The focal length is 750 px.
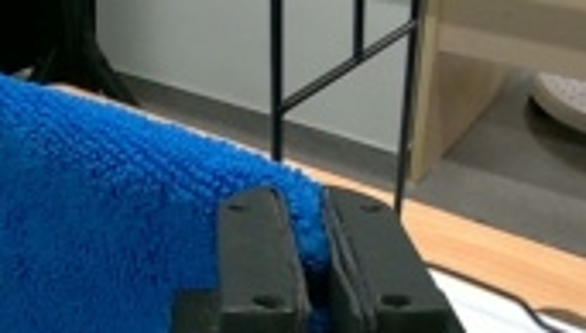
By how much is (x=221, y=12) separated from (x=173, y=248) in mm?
1751

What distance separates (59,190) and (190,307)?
0.217 ft

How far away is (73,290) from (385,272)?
8.6cm

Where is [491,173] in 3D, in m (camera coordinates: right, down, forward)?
(0.462, 0.018, 1.792)

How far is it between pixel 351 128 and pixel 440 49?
285mm

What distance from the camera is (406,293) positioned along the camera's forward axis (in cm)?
8.1

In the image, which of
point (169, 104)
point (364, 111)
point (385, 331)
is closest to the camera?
point (385, 331)

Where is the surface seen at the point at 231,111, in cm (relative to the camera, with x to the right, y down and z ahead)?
(-15.9, -13.8, 188.8)

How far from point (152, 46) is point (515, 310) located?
1.68 m

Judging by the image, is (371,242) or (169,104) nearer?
(371,242)

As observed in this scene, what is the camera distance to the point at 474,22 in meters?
1.54

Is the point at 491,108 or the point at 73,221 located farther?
the point at 491,108

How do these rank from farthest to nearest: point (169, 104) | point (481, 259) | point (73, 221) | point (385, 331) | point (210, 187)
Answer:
1. point (169, 104)
2. point (481, 259)
3. point (73, 221)
4. point (210, 187)
5. point (385, 331)

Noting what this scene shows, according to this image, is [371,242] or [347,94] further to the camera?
[347,94]

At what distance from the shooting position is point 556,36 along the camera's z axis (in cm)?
145.7

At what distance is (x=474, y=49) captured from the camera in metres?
1.56

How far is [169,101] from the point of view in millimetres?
1951

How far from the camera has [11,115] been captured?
0.515 ft

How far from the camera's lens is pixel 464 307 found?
457 millimetres

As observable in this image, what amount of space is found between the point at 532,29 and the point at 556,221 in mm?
419

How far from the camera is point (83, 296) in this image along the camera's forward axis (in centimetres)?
14.7

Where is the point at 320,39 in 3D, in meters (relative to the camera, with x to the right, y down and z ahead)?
(0.058, -0.283, 1.694)

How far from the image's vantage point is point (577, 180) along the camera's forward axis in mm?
1761
